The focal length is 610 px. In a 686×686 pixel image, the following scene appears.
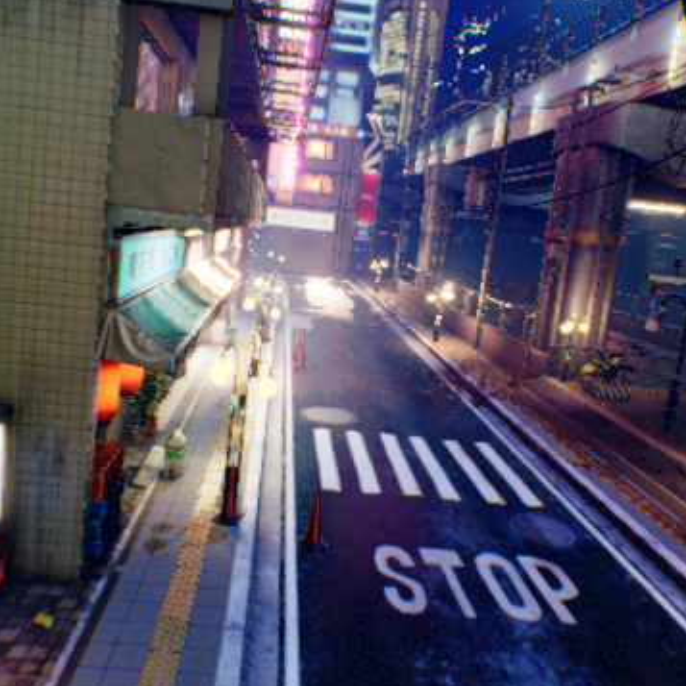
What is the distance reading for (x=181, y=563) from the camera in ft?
25.9

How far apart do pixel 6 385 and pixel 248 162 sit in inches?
231

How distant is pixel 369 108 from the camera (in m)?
77.6

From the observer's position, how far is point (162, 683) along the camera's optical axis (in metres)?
5.97

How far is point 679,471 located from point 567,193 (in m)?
11.7

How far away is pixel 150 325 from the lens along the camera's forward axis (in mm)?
7733

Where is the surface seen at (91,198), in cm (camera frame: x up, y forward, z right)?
(158, 648, -274)

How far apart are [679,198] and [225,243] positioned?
618 inches

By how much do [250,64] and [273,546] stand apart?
8.65 m

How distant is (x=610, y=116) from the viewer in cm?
1941

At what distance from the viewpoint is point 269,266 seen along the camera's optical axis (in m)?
52.9

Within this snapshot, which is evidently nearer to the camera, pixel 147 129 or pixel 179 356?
pixel 147 129

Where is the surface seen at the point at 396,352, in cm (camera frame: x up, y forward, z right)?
(-28, 2397, 204)

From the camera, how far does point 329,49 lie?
7563 centimetres

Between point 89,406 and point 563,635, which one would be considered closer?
point 89,406

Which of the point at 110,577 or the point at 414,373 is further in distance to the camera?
the point at 414,373

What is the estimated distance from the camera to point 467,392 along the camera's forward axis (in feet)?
62.5

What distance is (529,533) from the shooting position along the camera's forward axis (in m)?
10.5

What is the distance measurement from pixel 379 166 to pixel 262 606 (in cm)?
5049

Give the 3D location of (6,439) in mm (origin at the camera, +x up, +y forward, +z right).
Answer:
(-1021, 6656, -3663)

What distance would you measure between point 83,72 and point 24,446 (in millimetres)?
4191

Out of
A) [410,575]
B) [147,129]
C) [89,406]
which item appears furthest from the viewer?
[410,575]

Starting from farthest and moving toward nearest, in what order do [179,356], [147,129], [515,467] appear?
[515,467] > [179,356] > [147,129]
